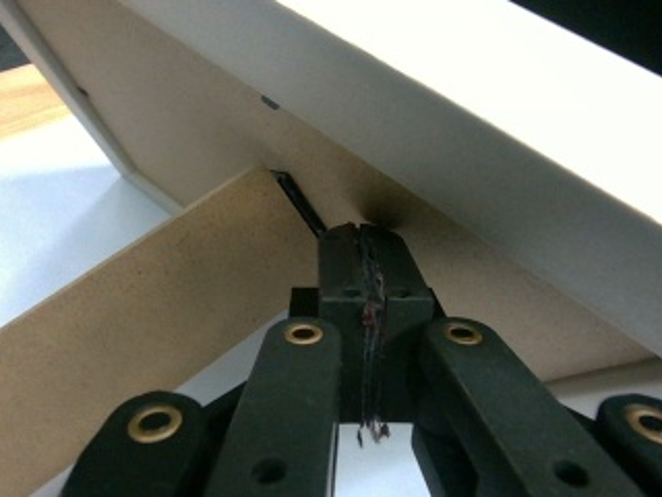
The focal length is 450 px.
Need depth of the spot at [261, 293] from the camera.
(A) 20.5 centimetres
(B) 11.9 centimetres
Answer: (A)
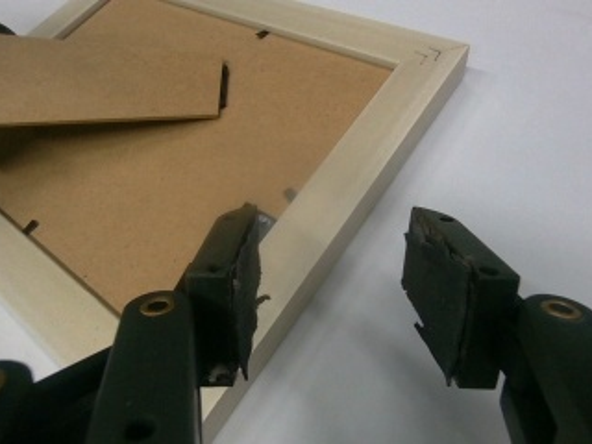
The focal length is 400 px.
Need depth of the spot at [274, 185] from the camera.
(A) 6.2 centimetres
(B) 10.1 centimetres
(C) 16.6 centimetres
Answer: (C)
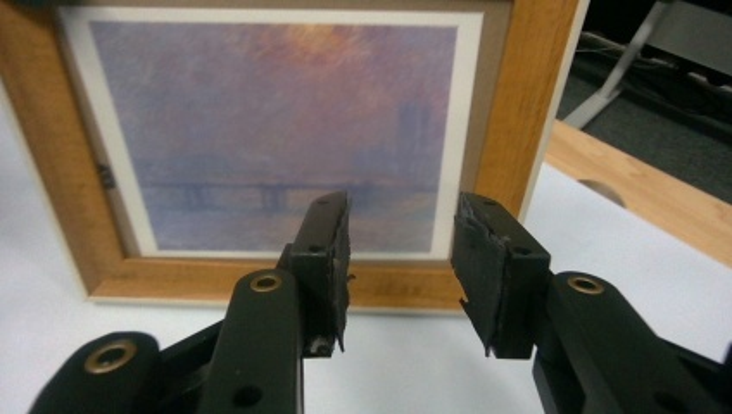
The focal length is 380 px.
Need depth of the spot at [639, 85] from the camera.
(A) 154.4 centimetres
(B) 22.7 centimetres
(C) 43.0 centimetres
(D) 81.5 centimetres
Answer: (A)
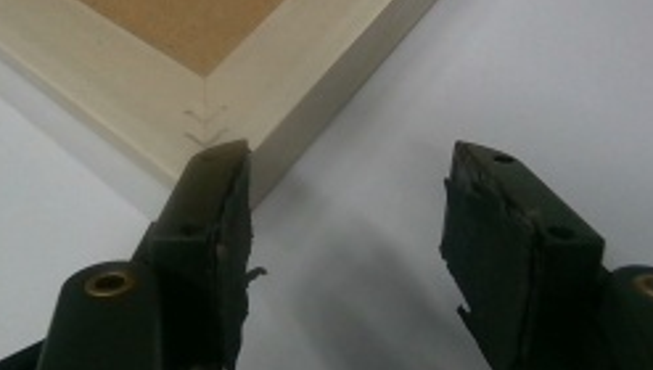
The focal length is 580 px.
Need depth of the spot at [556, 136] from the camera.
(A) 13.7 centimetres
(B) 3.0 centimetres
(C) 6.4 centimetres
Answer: (A)
